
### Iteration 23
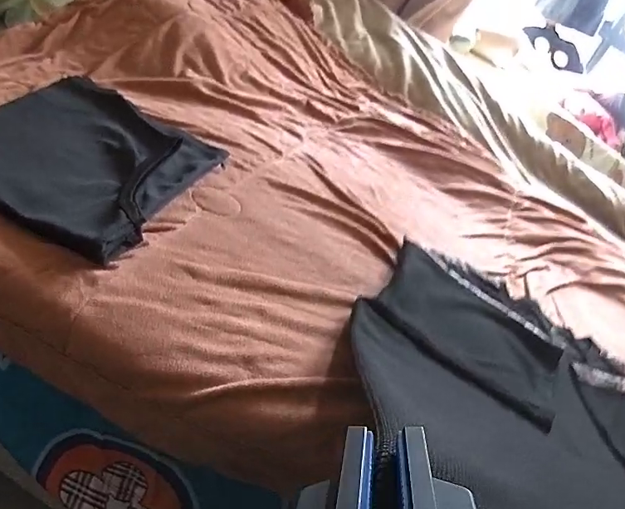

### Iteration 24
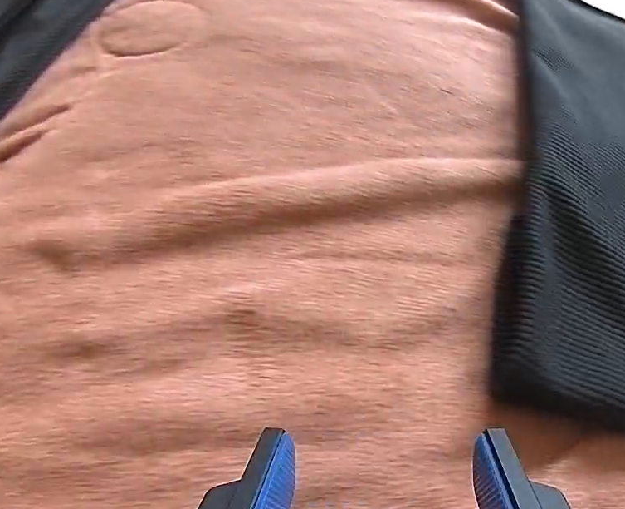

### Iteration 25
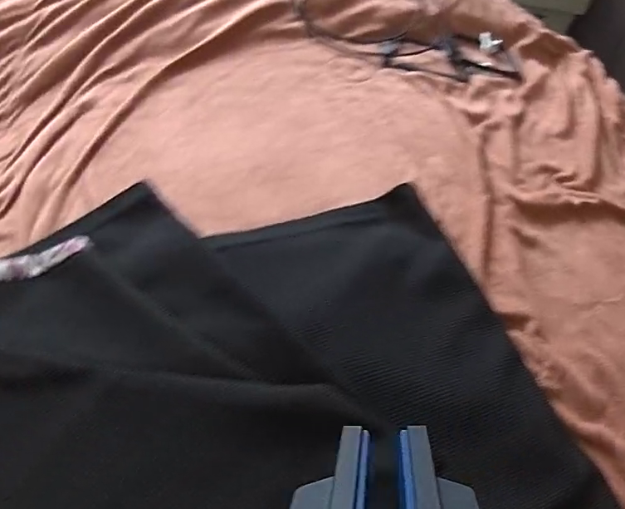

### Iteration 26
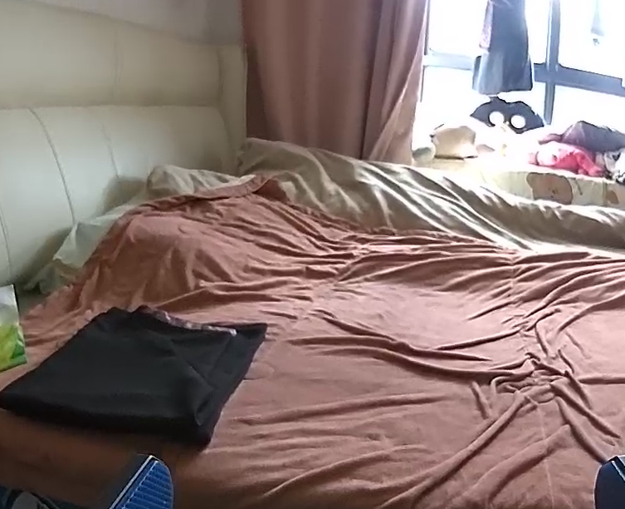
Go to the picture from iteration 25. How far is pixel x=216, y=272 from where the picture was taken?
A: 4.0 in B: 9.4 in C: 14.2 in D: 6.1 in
C

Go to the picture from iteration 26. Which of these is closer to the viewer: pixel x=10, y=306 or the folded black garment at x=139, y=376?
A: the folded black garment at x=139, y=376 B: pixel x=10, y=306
A

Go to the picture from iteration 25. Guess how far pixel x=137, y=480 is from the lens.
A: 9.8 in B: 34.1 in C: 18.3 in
A

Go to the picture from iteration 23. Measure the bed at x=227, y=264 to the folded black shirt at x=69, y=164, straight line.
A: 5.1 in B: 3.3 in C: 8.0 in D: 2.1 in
C

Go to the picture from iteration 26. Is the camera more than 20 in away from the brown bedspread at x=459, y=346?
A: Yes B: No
A

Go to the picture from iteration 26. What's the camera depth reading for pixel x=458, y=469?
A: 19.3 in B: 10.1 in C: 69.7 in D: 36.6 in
A

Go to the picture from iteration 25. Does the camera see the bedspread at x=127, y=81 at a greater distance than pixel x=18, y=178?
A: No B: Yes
B

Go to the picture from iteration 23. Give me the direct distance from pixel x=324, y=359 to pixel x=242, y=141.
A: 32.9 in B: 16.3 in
B

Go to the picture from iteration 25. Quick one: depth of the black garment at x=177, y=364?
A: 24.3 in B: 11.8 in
B

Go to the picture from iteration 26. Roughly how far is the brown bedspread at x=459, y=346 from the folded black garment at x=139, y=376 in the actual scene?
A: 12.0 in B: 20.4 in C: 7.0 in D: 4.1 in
B

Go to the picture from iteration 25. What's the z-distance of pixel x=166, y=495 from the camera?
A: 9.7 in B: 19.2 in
A

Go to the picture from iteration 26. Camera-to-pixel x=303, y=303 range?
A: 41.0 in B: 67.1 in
A

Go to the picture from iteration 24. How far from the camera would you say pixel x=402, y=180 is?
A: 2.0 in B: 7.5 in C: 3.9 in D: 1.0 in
B

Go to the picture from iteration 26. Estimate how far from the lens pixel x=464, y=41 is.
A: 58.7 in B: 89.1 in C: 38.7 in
B

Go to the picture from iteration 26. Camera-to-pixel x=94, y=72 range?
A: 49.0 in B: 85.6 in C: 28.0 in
A

